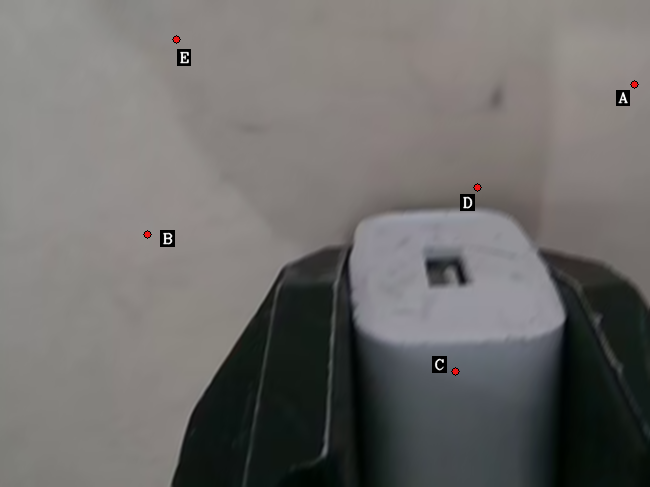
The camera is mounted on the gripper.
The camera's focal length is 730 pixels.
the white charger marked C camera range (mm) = 72
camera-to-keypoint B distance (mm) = 115
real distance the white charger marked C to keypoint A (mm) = 54
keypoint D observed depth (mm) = 107
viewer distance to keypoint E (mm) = 102
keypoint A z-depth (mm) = 99
